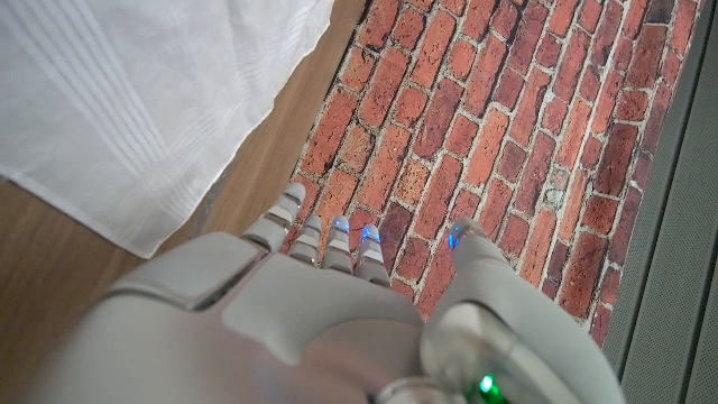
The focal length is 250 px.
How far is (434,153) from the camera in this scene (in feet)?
1.829

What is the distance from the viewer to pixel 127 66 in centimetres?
12.8

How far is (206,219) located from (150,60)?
16.1 cm

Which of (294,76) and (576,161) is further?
(576,161)

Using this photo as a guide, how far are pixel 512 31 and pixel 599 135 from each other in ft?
1.086

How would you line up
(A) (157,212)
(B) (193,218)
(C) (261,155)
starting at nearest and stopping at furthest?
(A) (157,212)
(B) (193,218)
(C) (261,155)

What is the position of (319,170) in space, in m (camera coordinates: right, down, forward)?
(-0.092, -0.079, 0.525)

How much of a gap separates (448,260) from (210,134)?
0.487 metres

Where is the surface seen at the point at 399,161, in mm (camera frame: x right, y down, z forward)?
(81, -100, 546)

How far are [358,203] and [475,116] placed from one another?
0.332 metres

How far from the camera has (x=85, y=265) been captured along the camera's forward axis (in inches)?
5.92

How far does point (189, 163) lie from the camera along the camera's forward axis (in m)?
0.201

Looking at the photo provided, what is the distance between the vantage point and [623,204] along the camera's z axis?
611mm

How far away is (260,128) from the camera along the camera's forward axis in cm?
30.1

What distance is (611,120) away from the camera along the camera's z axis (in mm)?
648

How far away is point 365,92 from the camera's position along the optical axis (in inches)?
21.76

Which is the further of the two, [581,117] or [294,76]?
[581,117]

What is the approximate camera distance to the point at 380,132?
54.7cm

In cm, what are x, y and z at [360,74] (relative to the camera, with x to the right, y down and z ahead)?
(-0.5, -27.9, 55.5)

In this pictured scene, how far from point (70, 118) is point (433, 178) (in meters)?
0.527

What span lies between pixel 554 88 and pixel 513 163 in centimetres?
21.9

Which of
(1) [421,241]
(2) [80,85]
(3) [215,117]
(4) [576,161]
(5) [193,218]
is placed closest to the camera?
(2) [80,85]

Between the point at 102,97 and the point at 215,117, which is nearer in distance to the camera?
the point at 102,97
